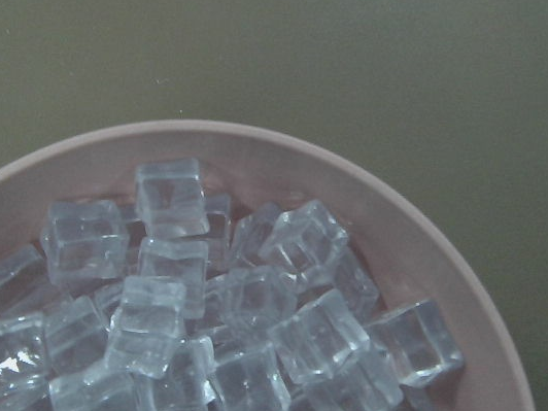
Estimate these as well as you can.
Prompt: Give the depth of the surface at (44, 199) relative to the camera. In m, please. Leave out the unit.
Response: 0.155

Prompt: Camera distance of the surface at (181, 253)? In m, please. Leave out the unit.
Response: 0.169

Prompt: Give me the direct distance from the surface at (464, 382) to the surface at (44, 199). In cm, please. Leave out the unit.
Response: 14.9

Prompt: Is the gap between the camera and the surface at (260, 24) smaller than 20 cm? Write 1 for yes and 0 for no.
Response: 0

